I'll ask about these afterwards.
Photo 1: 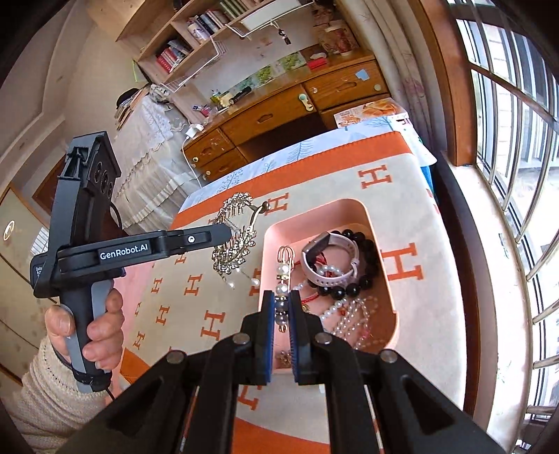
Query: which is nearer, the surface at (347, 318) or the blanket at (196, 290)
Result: The surface at (347, 318).
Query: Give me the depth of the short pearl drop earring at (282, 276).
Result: 134 mm.
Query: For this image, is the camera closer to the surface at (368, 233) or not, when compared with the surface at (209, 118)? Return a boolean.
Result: True
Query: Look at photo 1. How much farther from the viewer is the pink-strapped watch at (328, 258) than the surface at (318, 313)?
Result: 33 mm.
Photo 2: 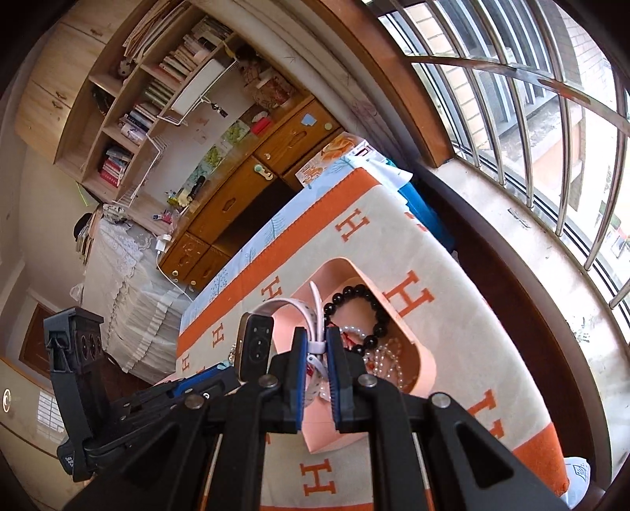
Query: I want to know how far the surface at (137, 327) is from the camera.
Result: 1314 mm.
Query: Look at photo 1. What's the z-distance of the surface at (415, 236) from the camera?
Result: 205 mm.
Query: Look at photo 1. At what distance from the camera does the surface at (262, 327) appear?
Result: 89 mm.
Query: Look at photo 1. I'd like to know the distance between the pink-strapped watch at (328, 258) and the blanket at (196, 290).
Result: 251 mm.
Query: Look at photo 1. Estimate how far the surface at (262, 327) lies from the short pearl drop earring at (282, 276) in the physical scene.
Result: 48 mm.
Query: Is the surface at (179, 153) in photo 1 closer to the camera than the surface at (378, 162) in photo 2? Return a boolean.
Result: False
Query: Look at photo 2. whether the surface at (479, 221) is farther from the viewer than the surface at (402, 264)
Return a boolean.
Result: True
